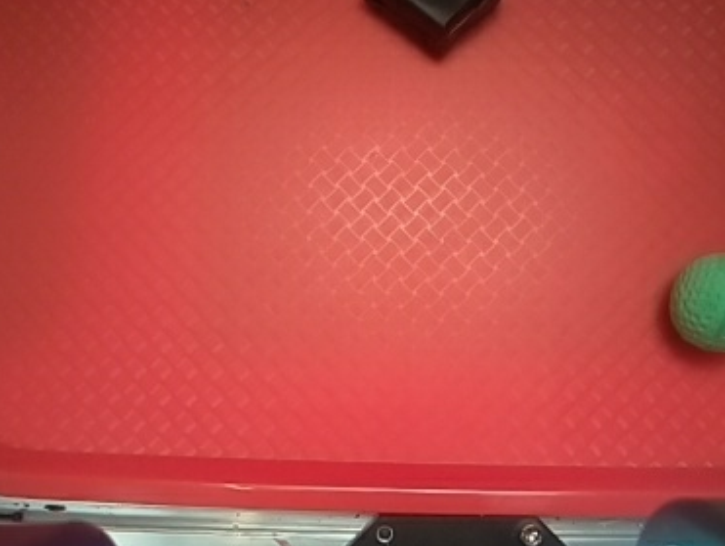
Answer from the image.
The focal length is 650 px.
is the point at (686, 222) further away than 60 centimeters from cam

no

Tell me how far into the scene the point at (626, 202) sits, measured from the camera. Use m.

0.291 meters

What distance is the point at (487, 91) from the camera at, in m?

0.303 meters

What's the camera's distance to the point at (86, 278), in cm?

30.1 centimeters

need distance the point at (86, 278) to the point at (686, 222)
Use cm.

27.7 centimeters

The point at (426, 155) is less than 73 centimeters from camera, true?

yes

